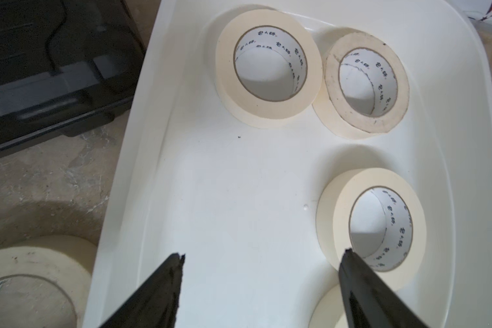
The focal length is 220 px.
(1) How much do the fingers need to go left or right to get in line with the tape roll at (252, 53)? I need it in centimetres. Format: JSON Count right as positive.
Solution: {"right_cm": -1.6}
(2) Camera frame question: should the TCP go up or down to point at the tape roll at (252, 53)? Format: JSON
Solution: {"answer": "up"}
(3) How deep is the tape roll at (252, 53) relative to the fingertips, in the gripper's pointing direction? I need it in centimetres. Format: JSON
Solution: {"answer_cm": 21.9}
